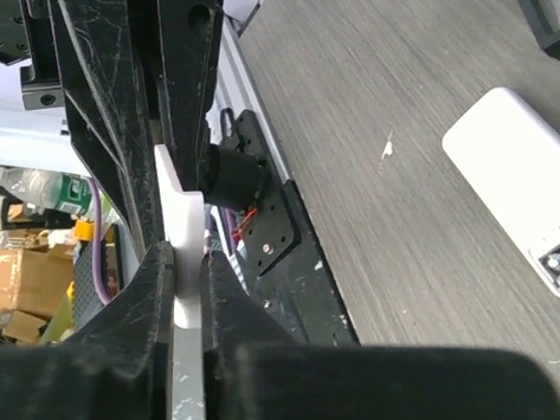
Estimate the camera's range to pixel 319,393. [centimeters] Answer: about 3.3 centimeters
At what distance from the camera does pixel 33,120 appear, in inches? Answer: about 16.7 inches
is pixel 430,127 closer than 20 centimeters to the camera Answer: no
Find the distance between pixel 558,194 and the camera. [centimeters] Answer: about 30.3 centimeters
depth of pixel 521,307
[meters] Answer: about 0.322 meters
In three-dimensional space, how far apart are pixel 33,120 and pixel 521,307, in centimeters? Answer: about 39.3 centimeters
